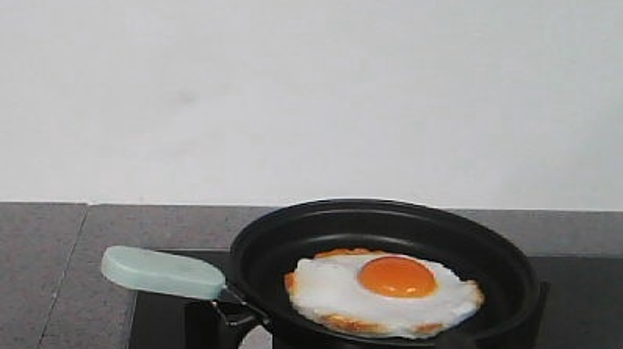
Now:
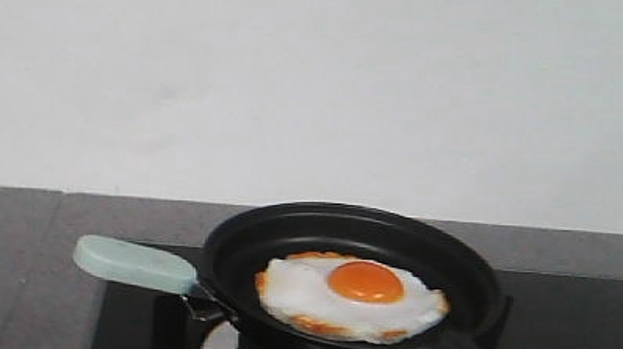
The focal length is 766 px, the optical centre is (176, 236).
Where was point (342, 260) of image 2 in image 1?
[371, 256]
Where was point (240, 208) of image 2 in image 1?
[264, 210]
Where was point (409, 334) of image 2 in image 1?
[444, 326]
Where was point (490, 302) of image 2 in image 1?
[525, 290]
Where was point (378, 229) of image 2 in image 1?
[405, 222]
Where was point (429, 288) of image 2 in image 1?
[462, 279]
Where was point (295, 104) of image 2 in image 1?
[313, 101]
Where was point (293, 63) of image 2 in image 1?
[309, 60]
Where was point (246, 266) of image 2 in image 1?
[275, 268]
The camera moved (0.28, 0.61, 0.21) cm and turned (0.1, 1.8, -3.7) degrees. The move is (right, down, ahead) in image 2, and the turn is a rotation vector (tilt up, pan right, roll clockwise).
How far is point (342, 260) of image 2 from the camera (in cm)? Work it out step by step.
In image 1: (371, 256)
Lens distortion: small
With the camera's turn undone = (371, 256) rotated by (-0.1, -1.8, 3.7) degrees = (344, 269)
Disparity in y = 269 - 260 = 9 px, too small to triangulate
Depth by eye: about 47.5 cm
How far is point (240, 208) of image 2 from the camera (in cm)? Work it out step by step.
In image 1: (264, 210)
Lens distortion: small
With the camera's turn undone = (264, 210) rotated by (-0.1, -1.8, 3.7) degrees = (241, 216)
Disparity in y = 216 - 208 = 8 px, too small to triangulate
Depth by eye: about 72.1 cm
